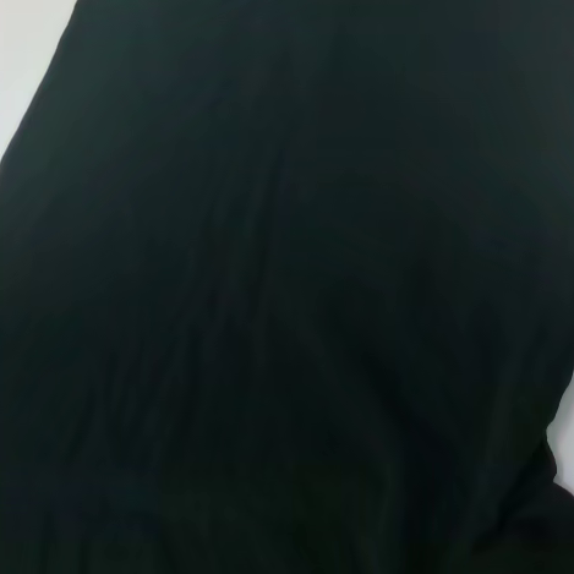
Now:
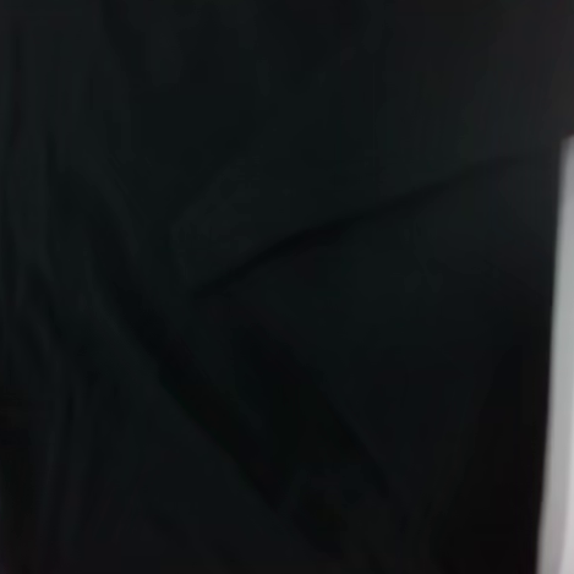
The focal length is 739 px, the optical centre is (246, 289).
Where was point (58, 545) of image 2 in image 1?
out of view
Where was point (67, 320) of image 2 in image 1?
out of view
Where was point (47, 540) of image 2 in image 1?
out of view
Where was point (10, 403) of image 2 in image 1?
out of view
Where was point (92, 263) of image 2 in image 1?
out of view
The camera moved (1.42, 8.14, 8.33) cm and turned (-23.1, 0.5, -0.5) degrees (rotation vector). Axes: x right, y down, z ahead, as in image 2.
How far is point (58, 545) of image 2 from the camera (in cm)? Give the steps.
In image 1: out of view, so can't triangulate
Depth ≈ 27.5 cm
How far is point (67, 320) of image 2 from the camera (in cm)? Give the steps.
In image 1: out of view, so can't triangulate
Depth ≈ 28.9 cm
